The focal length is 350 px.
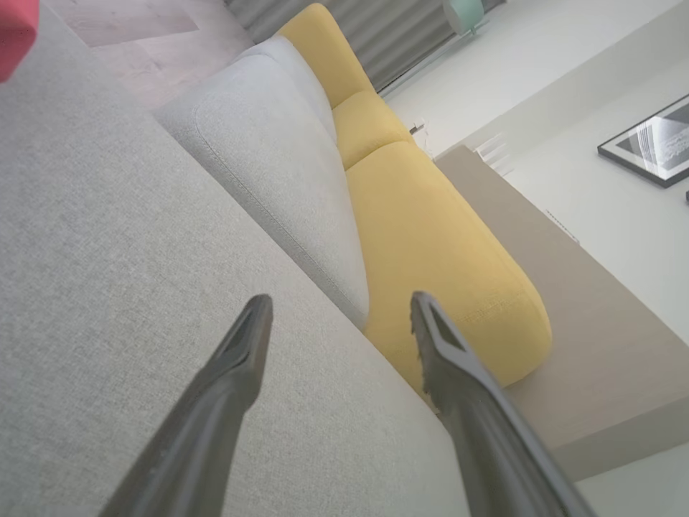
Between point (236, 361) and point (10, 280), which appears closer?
point (236, 361)

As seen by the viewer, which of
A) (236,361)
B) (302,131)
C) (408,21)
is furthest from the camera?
(408,21)

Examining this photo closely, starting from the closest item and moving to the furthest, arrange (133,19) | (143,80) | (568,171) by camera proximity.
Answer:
(143,80) < (133,19) < (568,171)

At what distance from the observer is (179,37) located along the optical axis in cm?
163.9

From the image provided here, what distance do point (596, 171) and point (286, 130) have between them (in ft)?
4.855

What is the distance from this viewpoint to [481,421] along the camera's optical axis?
0.213 ft

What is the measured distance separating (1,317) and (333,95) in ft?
9.299

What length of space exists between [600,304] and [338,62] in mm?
2396

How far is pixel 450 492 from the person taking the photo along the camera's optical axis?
1.658 feet

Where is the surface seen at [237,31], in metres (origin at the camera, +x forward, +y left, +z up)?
(2.860, 0.863, 1.835)

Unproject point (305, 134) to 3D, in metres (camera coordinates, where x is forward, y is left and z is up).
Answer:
(1.017, 0.112, 0.354)

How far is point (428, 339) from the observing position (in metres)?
0.088

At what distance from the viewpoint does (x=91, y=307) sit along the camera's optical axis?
0.186 meters

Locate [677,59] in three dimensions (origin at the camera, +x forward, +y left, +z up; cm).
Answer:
(176.5, -171.0, 102.6)

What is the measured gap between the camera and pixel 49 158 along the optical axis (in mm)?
214

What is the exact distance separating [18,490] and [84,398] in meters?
0.043

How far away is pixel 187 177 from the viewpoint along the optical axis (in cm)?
35.7

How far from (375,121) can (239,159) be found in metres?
1.466

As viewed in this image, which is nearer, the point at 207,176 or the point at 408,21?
the point at 207,176

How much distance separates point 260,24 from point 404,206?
2954 millimetres

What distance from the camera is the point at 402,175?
1313mm

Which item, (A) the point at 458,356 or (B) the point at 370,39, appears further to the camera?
(B) the point at 370,39

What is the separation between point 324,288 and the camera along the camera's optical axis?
69.3 cm
